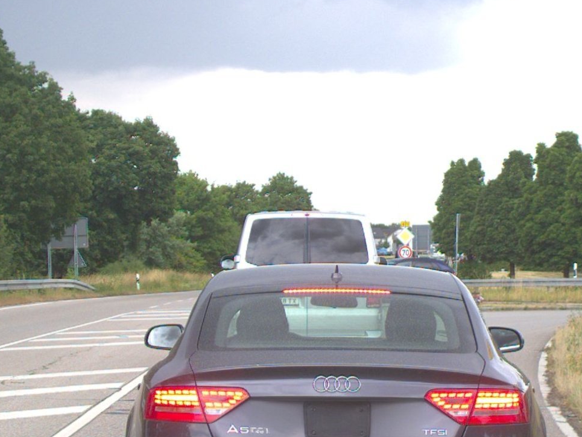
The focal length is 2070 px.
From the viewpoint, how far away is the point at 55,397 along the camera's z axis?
67.7 ft

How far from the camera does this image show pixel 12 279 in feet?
232

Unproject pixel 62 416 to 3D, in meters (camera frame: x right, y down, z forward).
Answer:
(-2.02, 1.74, 18.20)

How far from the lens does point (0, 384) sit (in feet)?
73.0

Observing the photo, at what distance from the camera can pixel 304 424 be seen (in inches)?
318

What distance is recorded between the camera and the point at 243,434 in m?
8.03

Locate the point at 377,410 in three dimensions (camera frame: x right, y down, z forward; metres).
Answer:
(0.34, 0.73, 7.97)

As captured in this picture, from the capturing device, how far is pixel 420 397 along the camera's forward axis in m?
8.02

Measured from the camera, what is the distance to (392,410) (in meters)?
7.96

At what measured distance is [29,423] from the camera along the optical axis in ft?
57.6

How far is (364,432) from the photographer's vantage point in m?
8.10
